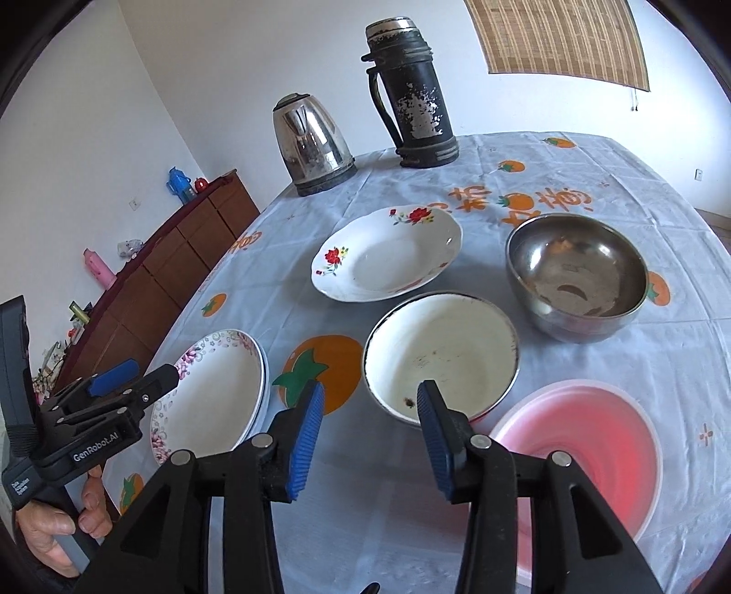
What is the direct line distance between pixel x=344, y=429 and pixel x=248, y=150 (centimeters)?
247.1 cm.
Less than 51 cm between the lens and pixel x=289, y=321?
Yep.
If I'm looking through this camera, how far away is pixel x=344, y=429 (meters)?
0.212 m.
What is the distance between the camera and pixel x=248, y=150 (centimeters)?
192.7 cm.
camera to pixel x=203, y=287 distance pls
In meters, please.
0.485 m.
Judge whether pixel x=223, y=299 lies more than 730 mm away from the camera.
Nope.
